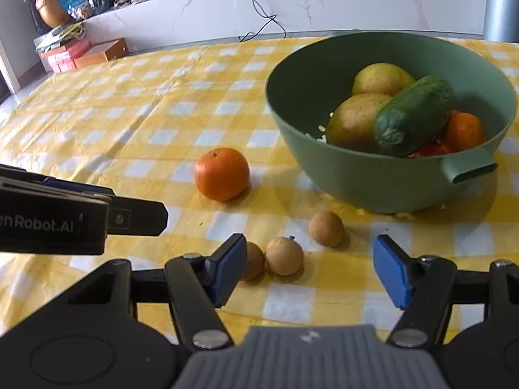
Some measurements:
If the loose orange at (221, 173) were moved to the other side of the cucumber, which way would it travel in the picture, left or right? Answer in JSON. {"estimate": "right"}
If we keep only the pixel columns to the left of the loose orange at (221, 173)'s center, is the cucumber's center kept? Answer in JSON. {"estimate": "no"}
Would you need to subtract from the green bowl at (361, 185)'s x-coordinate to reach the centre's x? Answer in JSON. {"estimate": "yes"}
If a torch held at the camera lights two identical objects, which ends up lit more strongly, the cucumber or the loose orange at (221, 173)? Answer in JSON. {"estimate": "the cucumber"}
Pulled directly away from the camera, would the loose orange at (221, 173) lead the way ahead of the cucumber? Answer in JSON. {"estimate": "yes"}
